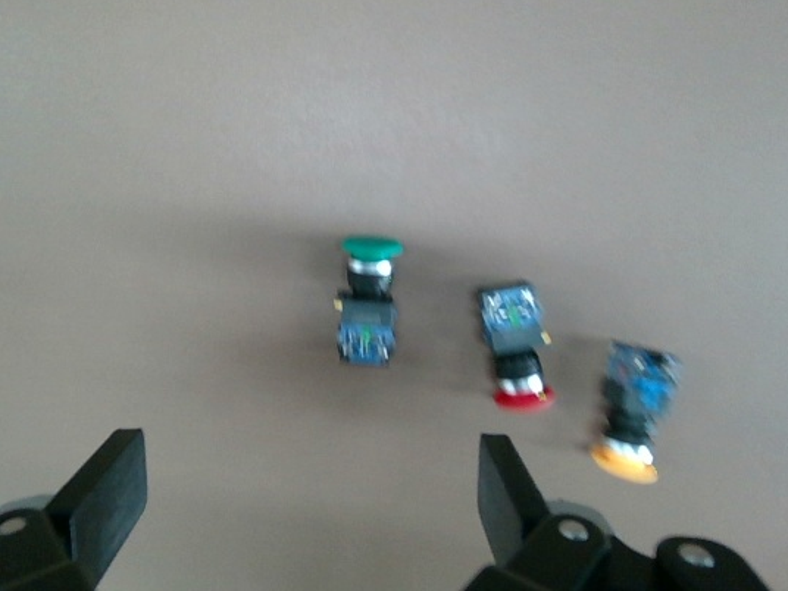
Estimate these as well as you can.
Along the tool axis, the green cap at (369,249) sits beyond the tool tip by 7.4 in.
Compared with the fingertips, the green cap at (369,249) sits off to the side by 0.8 in to the right.
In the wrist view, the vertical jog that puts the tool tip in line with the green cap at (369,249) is 1.3 in up.
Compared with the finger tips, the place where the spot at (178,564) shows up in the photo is lower.
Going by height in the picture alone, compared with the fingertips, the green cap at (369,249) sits higher.
